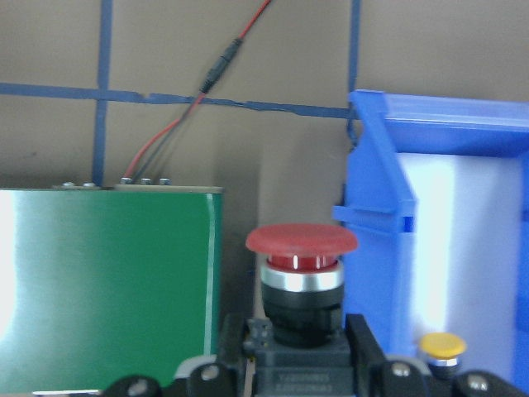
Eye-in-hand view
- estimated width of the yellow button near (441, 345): 3.9 cm
